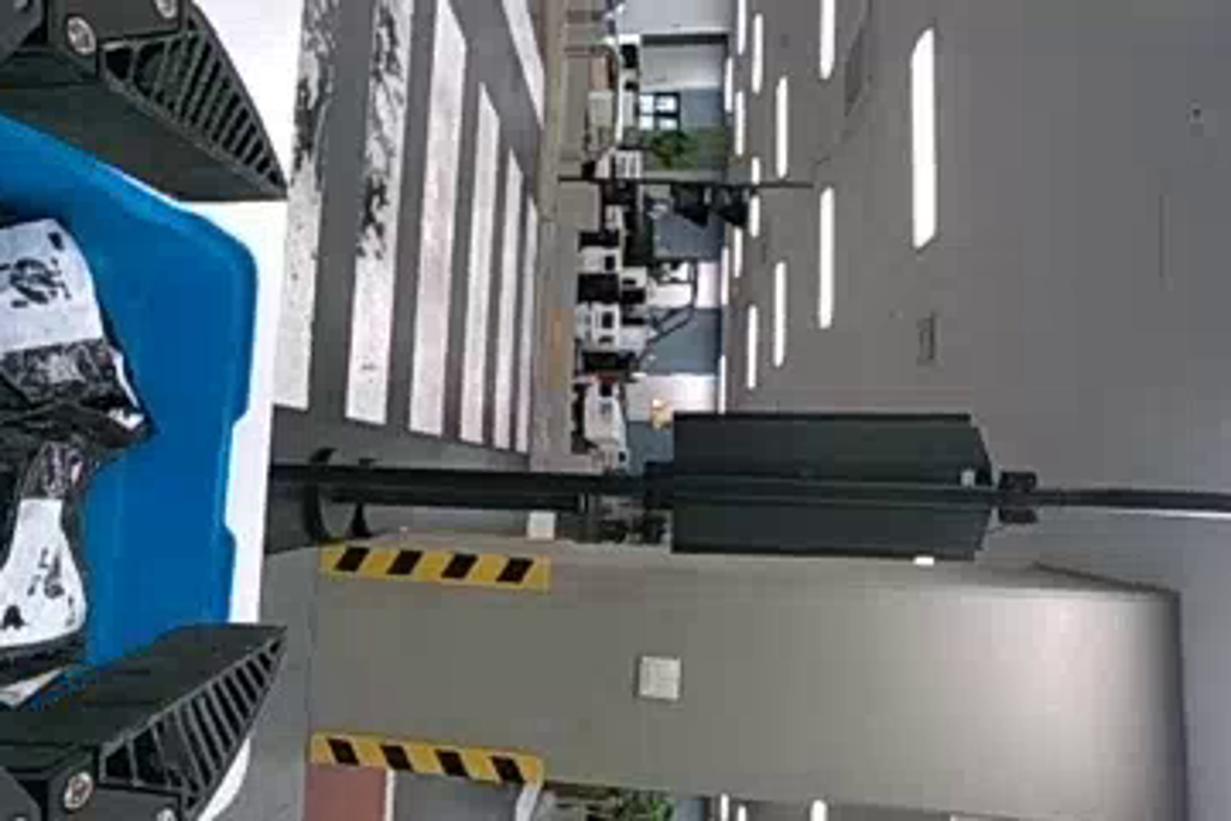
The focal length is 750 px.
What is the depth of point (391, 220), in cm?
312.0
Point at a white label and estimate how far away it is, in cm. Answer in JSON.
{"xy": [35, 610], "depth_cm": 35.2}
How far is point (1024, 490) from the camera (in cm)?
158.2
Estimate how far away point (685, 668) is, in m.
2.359
